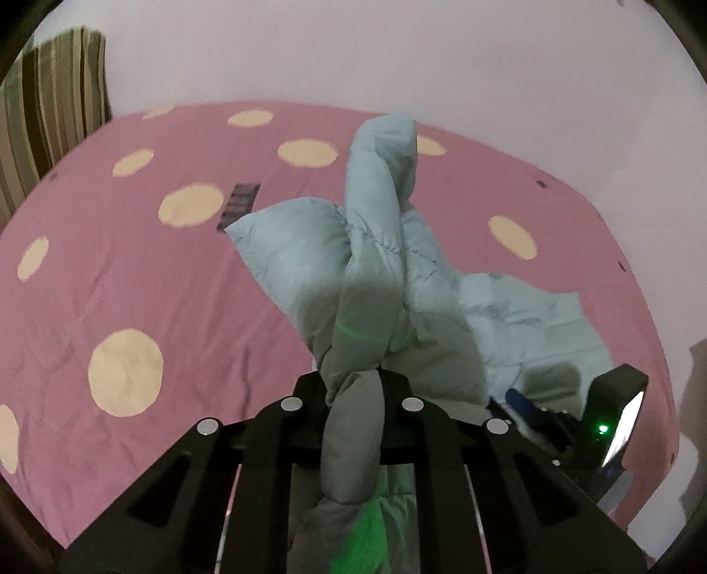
Is the surface at x=209, y=193 more than 65 cm from where the picture was taken? Yes or no?
Answer: No
Check whether the distance from the camera to the surface at x=274, y=141 exceeds 110 cm. Yes or no?
Answer: No
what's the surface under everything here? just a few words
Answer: a pink sheet with cream spots
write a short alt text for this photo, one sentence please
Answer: a robot gripper holds up a pale, puffy quilted garment over a spotted bed.
Does the camera see the pink spotted bedsheet located at x=133, y=274 from a shorter distance than the surface at x=144, y=375? Yes or no?
Answer: No
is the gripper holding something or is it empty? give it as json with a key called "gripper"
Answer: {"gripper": "holding something"}
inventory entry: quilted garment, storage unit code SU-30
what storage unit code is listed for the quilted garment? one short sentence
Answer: the storage unit code listed is SU-30.
